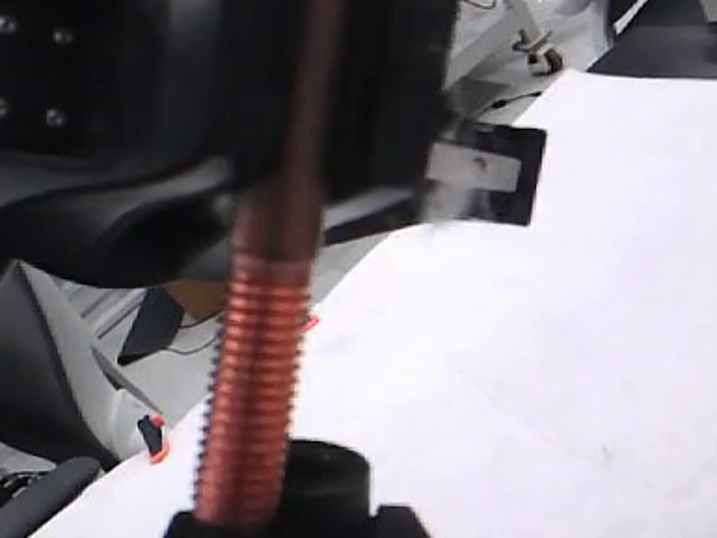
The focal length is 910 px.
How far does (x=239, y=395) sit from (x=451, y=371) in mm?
511

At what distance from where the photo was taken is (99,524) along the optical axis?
2.274 feet

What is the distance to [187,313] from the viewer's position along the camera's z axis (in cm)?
334.4

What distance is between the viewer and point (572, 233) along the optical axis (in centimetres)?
65.4

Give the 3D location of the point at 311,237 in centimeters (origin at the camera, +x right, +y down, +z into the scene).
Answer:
(-0.5, -0.4, 10.3)

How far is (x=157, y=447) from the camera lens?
0.74m

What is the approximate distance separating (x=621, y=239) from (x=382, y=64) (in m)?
0.54

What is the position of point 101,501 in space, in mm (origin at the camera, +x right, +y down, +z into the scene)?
(-207, 188, 719)

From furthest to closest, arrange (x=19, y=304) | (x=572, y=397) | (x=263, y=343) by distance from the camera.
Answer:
(x=19, y=304) → (x=572, y=397) → (x=263, y=343)

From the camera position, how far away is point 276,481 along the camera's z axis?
101 mm

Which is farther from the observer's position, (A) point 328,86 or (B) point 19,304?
(B) point 19,304

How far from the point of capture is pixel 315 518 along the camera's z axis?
100 millimetres

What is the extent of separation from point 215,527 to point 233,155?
4.3 cm

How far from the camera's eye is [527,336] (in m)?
0.59

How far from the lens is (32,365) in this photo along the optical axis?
118.9 centimetres

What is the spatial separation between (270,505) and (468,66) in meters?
3.31

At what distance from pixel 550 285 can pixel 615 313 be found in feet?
0.22

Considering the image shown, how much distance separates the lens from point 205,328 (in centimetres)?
317.5

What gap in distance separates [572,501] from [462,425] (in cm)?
10.4

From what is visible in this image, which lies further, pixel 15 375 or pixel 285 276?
pixel 15 375

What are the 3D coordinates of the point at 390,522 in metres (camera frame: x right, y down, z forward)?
(0.004, 0.030, 0.107)

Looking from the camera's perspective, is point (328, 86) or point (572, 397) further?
point (572, 397)

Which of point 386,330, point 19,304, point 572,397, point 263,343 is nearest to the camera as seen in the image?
point 263,343
